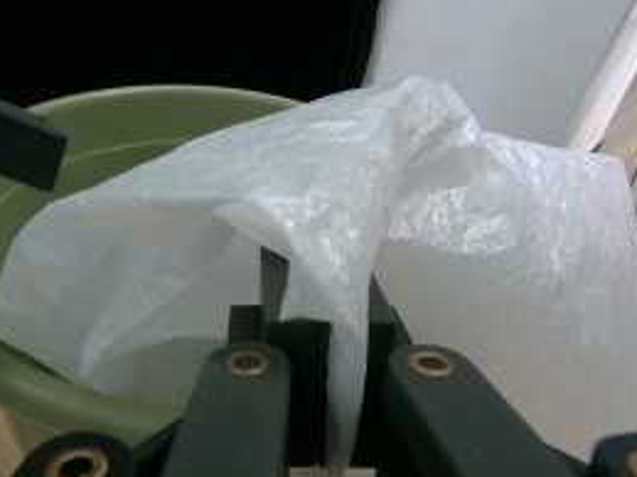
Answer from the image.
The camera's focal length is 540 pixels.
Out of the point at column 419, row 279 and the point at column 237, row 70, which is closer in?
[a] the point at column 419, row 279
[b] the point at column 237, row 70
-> [a] the point at column 419, row 279
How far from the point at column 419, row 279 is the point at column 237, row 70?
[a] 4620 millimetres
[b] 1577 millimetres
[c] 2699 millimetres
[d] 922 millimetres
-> [b] 1577 millimetres
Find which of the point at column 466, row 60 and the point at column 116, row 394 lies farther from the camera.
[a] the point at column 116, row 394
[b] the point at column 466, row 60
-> [b] the point at column 466, row 60
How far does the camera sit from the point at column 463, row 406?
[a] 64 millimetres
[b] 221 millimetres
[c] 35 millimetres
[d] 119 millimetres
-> [a] 64 millimetres
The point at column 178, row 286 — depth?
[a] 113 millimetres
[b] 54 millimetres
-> [a] 113 millimetres
